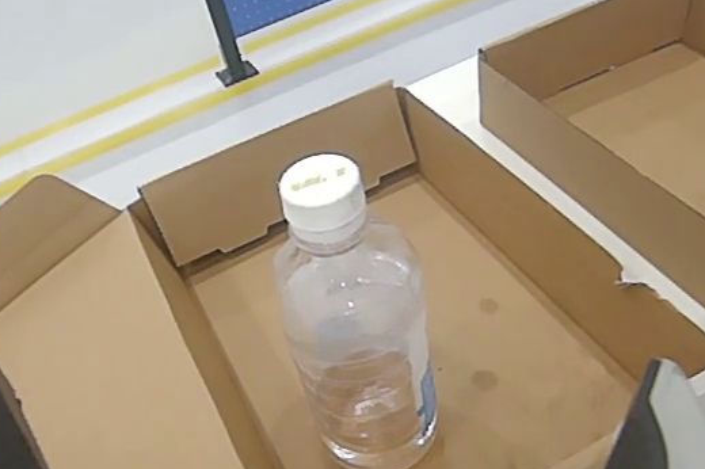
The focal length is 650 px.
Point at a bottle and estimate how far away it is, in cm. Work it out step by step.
Pixel: (347, 273)
Edge pixels: (284, 327), (423, 302)
Apparent size = sqrt((423 - 284)^2 + (327 - 302)^2) = 141 px
Real size: about 5.8 cm
Depth = focal length * real size / apparent size = 650 * 5.8 / 141 = 26.7 cm
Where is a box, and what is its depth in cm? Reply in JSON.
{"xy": [137, 338], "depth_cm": 37.4}
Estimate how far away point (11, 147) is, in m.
2.349
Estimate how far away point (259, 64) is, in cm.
238.1
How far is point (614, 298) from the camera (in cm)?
34.8
